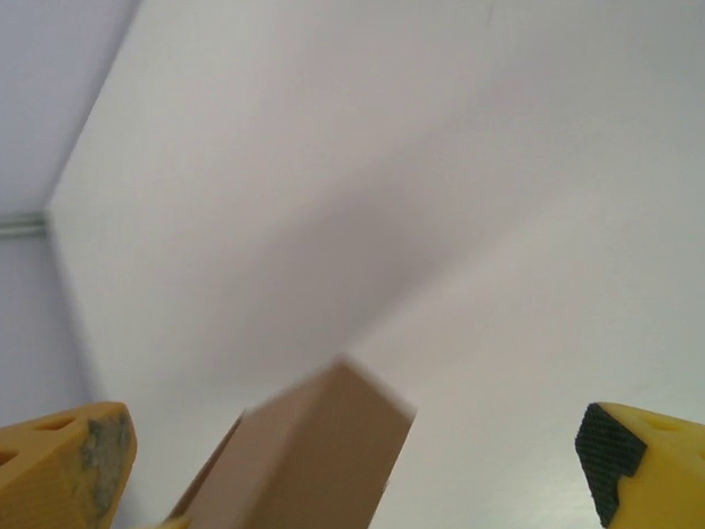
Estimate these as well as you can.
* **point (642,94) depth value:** 18.7cm
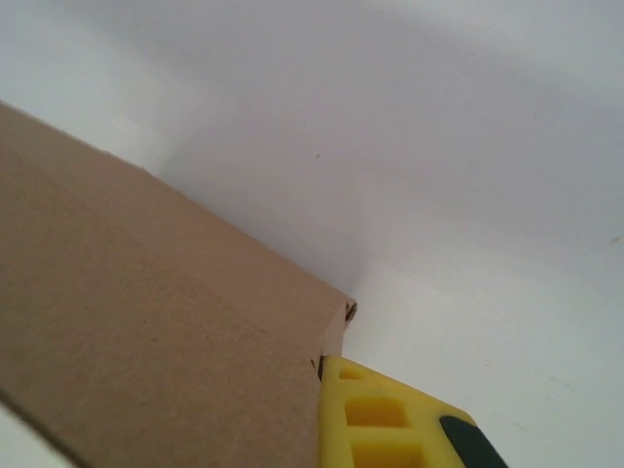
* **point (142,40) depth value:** 25.8cm
